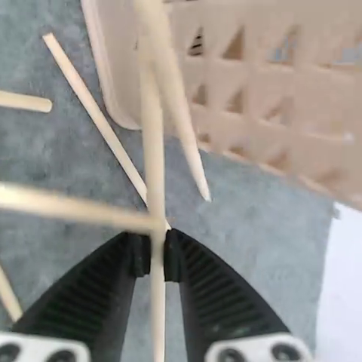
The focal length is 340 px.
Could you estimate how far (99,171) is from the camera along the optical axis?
182 mm

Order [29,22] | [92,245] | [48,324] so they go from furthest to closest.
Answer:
[92,245] → [29,22] → [48,324]

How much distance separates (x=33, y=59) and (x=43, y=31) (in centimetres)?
1.2

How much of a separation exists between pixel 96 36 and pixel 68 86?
26 mm

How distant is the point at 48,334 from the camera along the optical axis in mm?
79

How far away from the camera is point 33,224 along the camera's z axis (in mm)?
164

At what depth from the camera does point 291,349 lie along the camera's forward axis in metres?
0.076

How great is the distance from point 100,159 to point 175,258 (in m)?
0.083

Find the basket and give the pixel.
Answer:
(294, 98)

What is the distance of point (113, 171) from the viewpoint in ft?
0.617

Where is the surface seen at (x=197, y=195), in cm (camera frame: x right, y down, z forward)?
(1.2, 1.0, 23.9)

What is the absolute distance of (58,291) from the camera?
91 mm

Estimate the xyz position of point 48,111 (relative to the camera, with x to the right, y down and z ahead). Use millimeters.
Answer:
(-60, -32, 154)

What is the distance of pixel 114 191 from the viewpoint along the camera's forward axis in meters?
0.192

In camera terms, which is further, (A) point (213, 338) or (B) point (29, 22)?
(B) point (29, 22)

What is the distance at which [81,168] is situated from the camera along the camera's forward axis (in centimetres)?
17.3

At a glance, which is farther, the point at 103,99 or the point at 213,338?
the point at 103,99

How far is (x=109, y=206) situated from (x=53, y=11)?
10.0 centimetres
